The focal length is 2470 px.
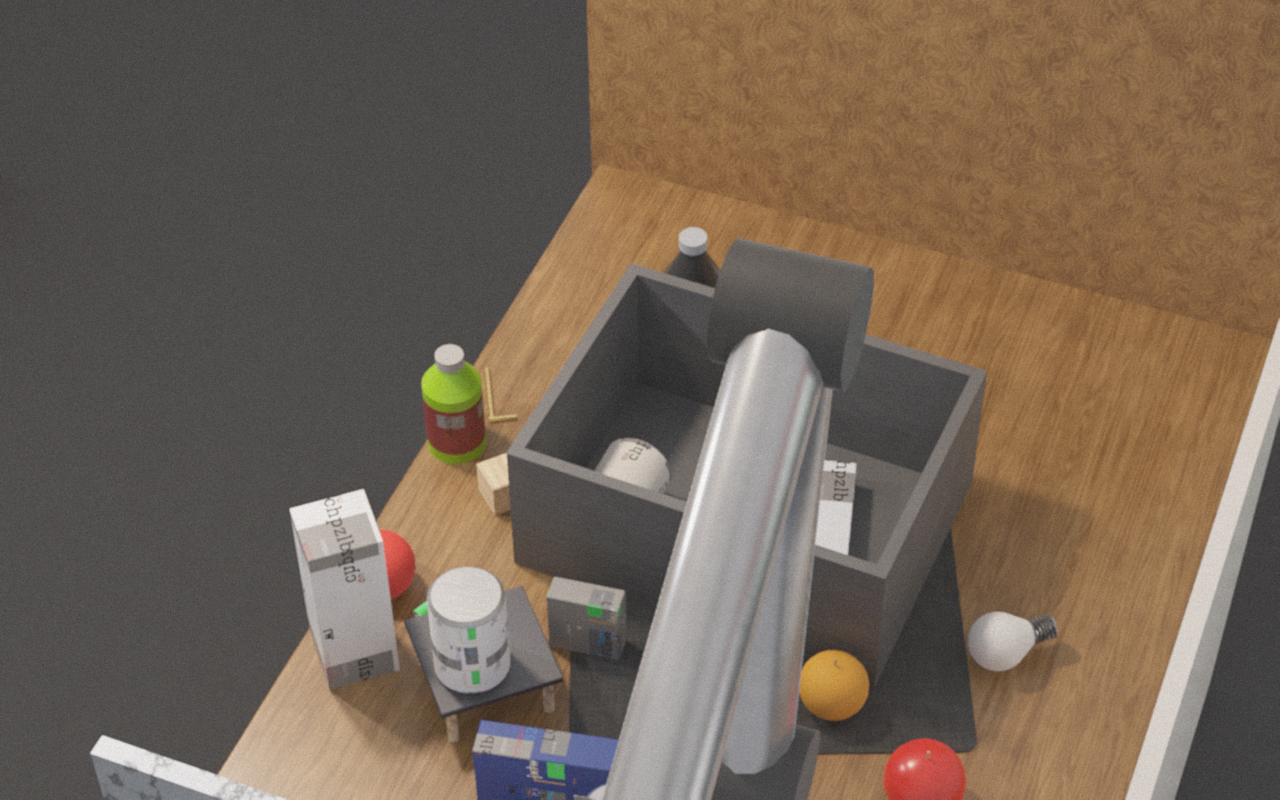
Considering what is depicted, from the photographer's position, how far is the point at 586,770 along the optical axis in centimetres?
229.1

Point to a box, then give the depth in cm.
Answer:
(345, 588), 236.8 cm

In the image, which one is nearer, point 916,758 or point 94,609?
point 916,758

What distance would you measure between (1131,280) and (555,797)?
0.95 meters

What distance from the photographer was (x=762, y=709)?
2147 millimetres

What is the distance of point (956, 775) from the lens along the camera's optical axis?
231.7cm

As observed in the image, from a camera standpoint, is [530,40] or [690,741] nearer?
[690,741]

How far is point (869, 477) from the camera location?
265.1 cm

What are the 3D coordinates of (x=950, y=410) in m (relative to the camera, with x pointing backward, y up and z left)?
(-2.569, -0.011, -0.323)

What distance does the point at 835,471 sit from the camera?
2610 millimetres

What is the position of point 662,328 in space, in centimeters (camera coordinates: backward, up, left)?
(-267.1, 7.7, -2.4)

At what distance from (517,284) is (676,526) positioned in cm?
144.1

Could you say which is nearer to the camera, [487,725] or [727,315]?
[727,315]

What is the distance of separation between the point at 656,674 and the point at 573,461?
0.84 meters

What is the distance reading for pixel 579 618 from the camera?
96.62 inches

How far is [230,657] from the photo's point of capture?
3.32 m

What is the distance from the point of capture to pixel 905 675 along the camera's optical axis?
2472 millimetres

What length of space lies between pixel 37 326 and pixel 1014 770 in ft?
6.32
